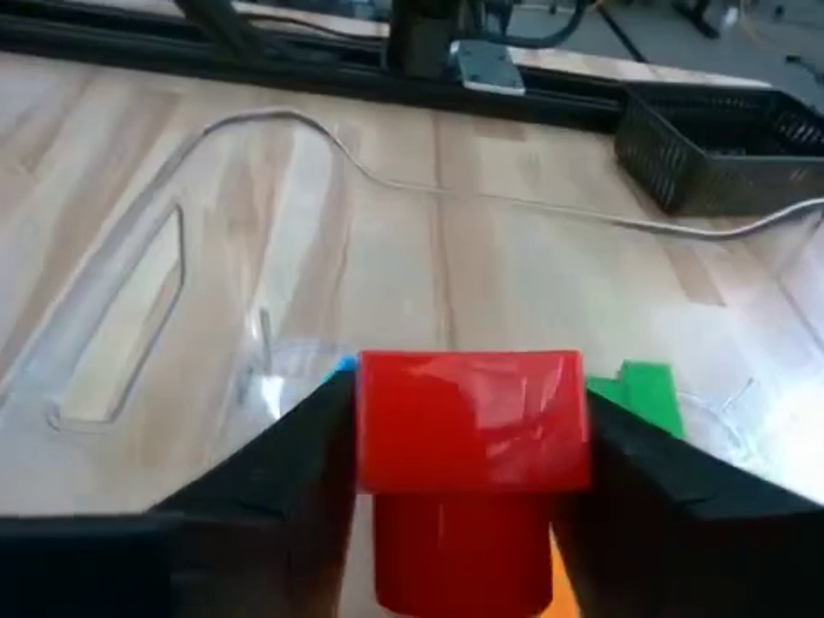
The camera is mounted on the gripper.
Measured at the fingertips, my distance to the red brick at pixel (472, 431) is 0.03 m.
